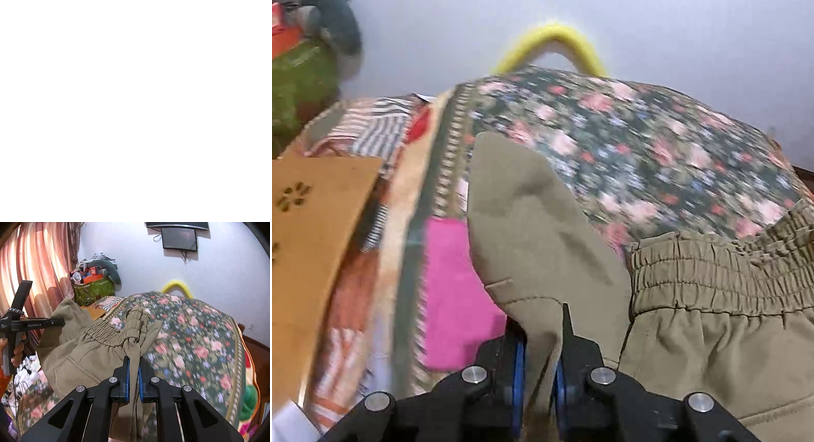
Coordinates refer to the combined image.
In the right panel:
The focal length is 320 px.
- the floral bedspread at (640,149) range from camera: 53.7 cm
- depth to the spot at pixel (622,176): 51.7 cm
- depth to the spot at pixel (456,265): 35.1 cm
